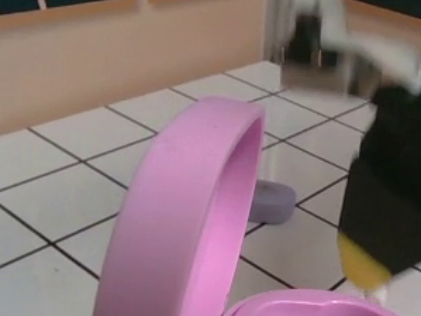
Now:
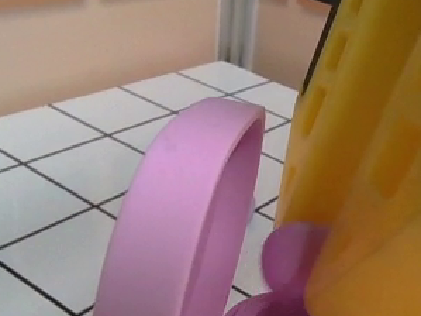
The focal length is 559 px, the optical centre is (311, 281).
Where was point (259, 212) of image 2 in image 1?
[300, 207]
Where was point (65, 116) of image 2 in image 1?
[120, 116]
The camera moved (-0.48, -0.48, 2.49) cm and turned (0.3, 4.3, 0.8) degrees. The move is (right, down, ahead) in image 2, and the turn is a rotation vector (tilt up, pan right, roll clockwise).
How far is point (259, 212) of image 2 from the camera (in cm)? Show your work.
Match in image 1: (300, 207)
Lens distortion: small
Without the rotation = (300, 207) rotated by (-0.3, -4.3, -0.8) degrees = (257, 210)
Parallax in x = 257 − 259 = -2 px, too small to triangulate
Estimated depth ≈ 51.8 cm
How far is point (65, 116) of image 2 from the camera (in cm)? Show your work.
Match in image 1: (120, 116)
Lens distortion: small
Without the rotation = (120, 116) rotated by (-0.3, -4.3, -0.8) degrees = (70, 117)
Parallax in x = 70 − 65 = 5 px, too small to triangulate
Estimated depth ≈ 61.0 cm
